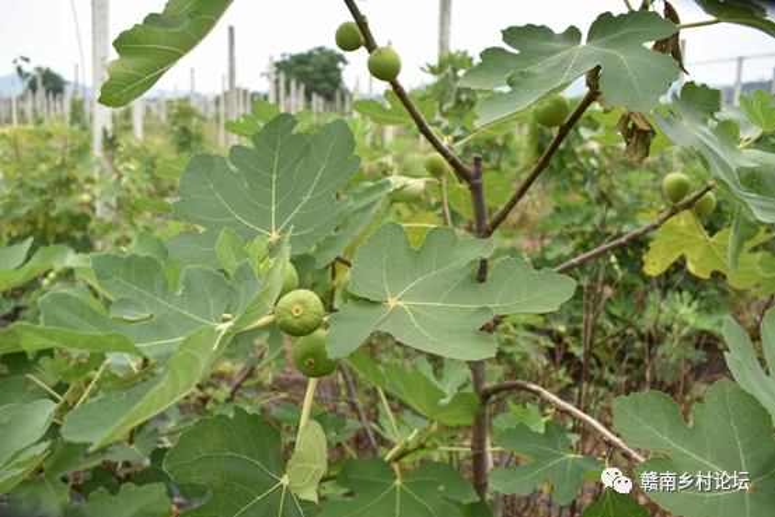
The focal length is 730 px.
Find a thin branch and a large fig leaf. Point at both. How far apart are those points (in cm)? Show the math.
Thin branch: at (479, 364), depth ≈ 83.4 cm
Large fig leaf: at (437, 294), depth ≈ 61.8 cm
Offset in the image plane ≈ 11.0 cm
Depth offset = 83.4 - 61.8 = 21.6 cm
Distance = √(offset in the image plane² + depth offset²) = √(11.0² + 21.6²) = 24.2 cm
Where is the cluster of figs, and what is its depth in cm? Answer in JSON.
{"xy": [304, 327], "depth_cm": 59.4}
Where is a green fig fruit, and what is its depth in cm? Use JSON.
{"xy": [299, 313], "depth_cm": 59.2}
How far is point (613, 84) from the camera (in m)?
0.590
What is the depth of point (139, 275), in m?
0.570
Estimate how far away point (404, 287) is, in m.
0.624
